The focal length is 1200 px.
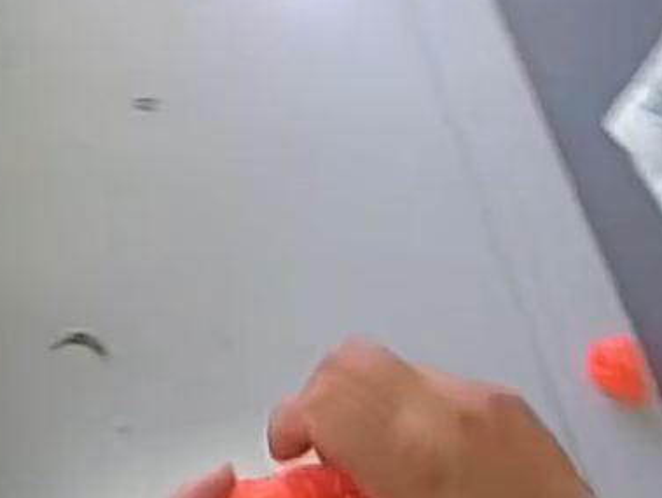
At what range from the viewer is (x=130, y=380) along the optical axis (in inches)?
58.38

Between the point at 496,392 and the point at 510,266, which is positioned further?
the point at 510,266

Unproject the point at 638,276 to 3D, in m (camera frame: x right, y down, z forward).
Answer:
(0.377, 0.033, 1.497)

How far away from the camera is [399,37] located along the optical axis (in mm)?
1657

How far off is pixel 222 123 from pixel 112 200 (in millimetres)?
192

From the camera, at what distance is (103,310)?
4.888 feet

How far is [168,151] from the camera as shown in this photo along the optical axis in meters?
1.596

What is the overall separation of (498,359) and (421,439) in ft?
3.866

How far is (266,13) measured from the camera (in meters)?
1.694

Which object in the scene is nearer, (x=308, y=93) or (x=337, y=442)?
(x=337, y=442)

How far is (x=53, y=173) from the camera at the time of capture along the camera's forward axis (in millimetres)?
1556

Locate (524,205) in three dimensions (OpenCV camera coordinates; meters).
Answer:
(0.250, -0.057, 1.565)

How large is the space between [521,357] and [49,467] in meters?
0.597

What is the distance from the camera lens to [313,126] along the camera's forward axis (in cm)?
163.8

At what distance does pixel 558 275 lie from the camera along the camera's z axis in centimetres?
153.8

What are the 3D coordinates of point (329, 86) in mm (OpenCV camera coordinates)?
(-3, -226, 1655)

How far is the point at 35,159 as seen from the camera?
157.3 centimetres

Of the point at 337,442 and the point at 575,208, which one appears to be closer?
the point at 337,442

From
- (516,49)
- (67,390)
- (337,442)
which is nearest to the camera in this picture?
(337,442)

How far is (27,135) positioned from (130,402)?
15.72 inches

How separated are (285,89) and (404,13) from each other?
0.199 m

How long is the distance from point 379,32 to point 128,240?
463 millimetres

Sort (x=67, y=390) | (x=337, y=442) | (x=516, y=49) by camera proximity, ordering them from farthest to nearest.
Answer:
(x=516, y=49)
(x=67, y=390)
(x=337, y=442)
